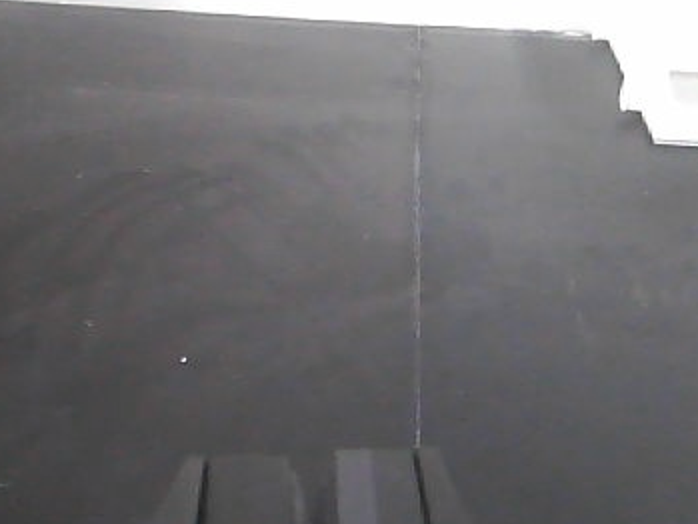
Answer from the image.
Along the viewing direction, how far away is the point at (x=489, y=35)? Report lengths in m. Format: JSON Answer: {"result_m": 0.750}
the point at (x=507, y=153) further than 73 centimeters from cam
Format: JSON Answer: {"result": false}
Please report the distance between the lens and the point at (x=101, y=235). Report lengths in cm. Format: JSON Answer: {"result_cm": 46.9}
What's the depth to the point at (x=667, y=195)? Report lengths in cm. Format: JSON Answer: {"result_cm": 53.3}
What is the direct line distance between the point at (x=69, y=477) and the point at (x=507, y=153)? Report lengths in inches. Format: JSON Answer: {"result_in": 13.2}
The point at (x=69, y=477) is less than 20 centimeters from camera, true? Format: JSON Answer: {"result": false}
